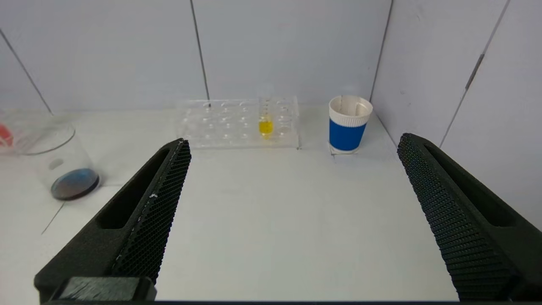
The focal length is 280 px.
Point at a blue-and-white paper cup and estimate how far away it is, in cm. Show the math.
Pixel: (350, 108)
Opposite edges: (350, 95), (350, 153)
Size in the image = 153 − 95 = 58 px
True size ≈ 10.8 cm
Distance = focal length × true size ÷ size in the image = 280 × 10.8 ÷ 58 = 52.1 cm
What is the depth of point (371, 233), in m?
0.40
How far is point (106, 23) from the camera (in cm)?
55.4
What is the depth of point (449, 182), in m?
0.09
